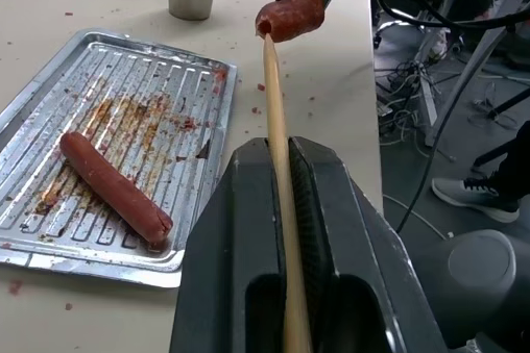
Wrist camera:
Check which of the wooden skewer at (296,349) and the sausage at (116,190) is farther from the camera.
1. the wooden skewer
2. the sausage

2

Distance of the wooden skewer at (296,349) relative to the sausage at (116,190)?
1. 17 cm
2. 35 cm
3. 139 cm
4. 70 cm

1

